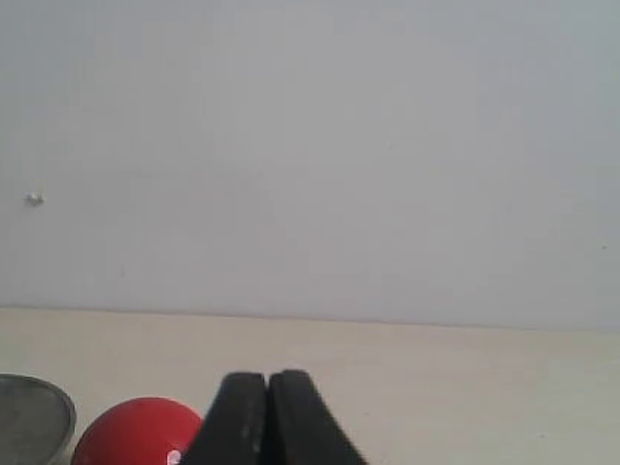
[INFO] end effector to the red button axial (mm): 266
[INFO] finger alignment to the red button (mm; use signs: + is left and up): [75, -211]
